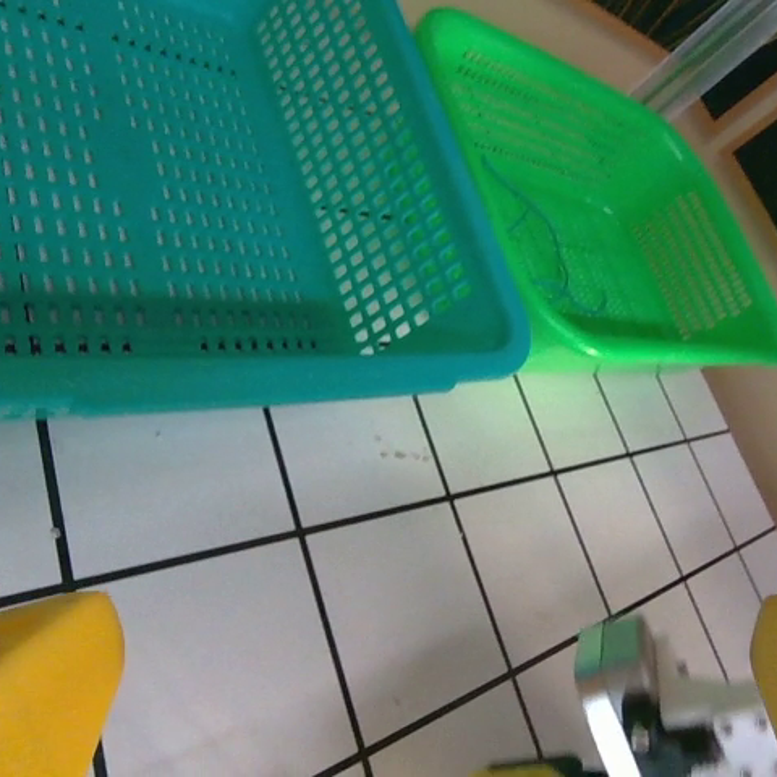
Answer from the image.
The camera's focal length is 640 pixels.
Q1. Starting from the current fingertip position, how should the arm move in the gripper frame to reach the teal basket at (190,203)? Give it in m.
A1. The fingertips need to go 0.130m left, 0.011m up and 0.282m forward.

